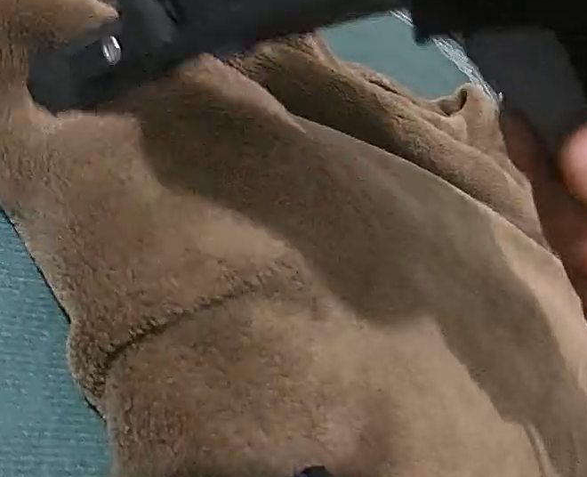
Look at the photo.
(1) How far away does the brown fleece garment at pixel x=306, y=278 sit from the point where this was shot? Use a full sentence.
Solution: From the lens, the brown fleece garment at pixel x=306, y=278 is about 13.5 centimetres away.
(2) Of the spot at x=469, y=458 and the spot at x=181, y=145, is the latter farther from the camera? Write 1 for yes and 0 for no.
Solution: 0
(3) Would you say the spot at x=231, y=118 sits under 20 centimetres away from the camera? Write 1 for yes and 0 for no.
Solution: 1
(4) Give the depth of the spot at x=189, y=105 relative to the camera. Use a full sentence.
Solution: The range from the camera to the spot at x=189, y=105 is 13.6 centimetres.
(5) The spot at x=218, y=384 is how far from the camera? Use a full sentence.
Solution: Measured from the camera, the spot at x=218, y=384 is 11.1 centimetres away.
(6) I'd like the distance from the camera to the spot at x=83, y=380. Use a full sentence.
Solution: The distance from the camera to the spot at x=83, y=380 is 11.5 centimetres.
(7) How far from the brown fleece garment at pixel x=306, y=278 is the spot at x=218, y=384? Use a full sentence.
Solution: In the real scene, the spot at x=218, y=384 and the brown fleece garment at pixel x=306, y=278 are separated by 3.7 centimetres, point to point.
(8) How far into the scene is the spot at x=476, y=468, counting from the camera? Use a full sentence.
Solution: The range from the camera to the spot at x=476, y=468 is 15.7 centimetres.
